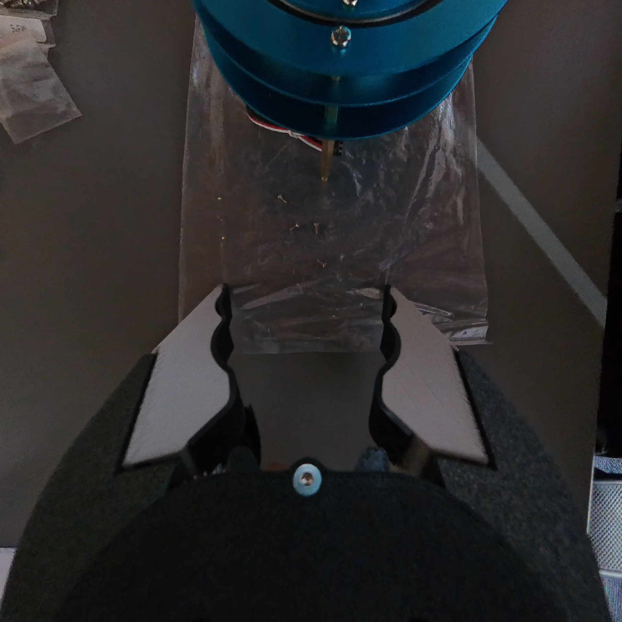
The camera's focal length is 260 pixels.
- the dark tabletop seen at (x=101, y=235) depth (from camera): 151 mm
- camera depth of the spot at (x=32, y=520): 49 mm
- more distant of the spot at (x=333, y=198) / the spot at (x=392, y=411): The spot at (x=333, y=198)
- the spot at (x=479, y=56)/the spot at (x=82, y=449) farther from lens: The spot at (x=479, y=56)
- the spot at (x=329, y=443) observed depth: 146 mm
